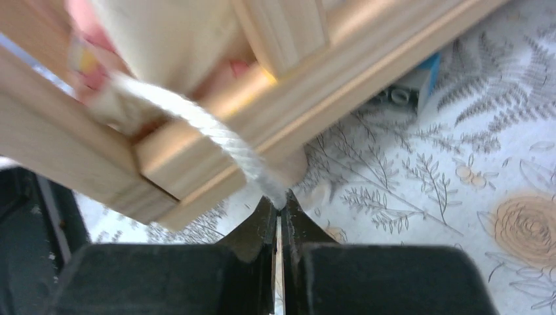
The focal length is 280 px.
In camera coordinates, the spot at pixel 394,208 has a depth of 0.190 m.
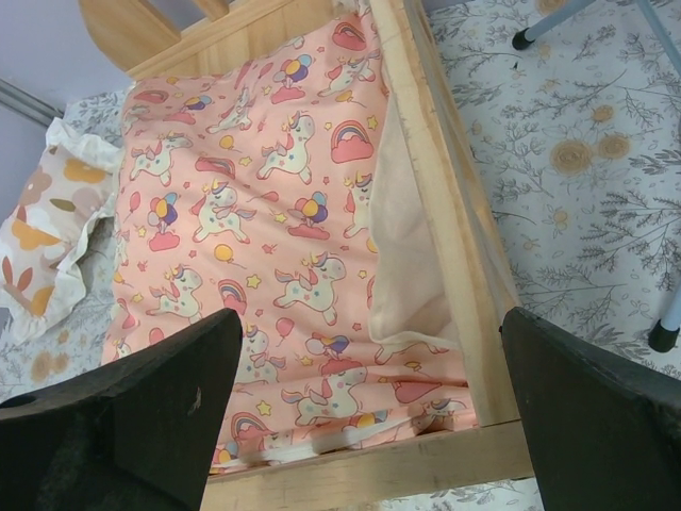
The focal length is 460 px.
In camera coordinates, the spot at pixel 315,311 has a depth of 0.346 m.
